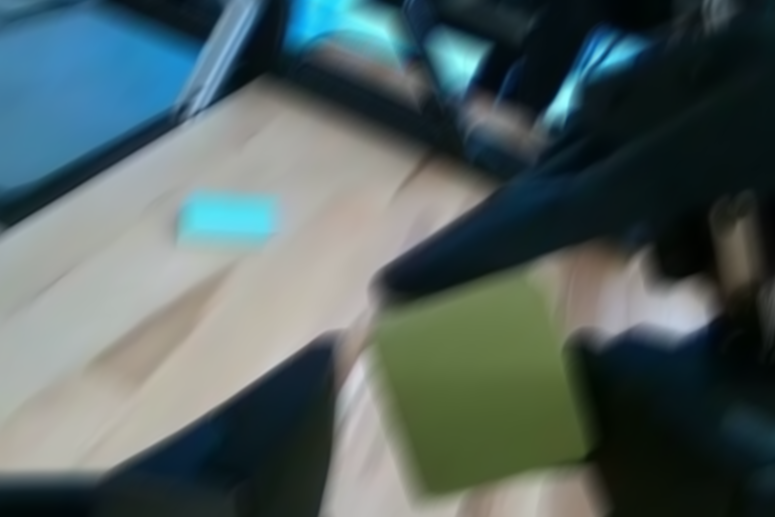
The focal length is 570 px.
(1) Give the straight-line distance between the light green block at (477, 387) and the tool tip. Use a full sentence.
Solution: The gap from the gripper tips to the light green block at (477, 387) is around 0.5 inches.
